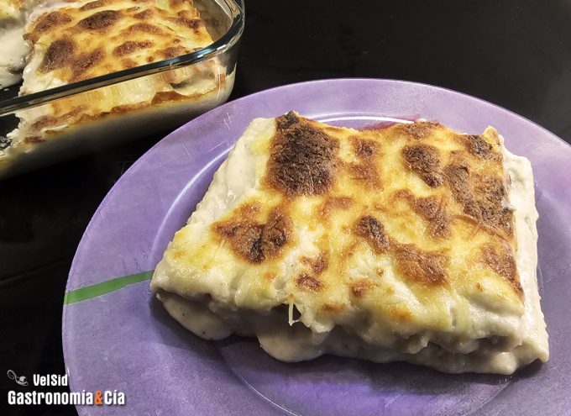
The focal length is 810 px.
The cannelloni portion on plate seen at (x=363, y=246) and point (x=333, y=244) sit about 0.013 m from each other.
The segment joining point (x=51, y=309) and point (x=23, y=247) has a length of 0.046 m.
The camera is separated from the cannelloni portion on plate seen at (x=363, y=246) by 0.351 m.
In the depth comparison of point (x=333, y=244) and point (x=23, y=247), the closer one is point (x=333, y=244).
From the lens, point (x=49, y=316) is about 0.396 m away.
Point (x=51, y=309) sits 0.398 m from the camera.
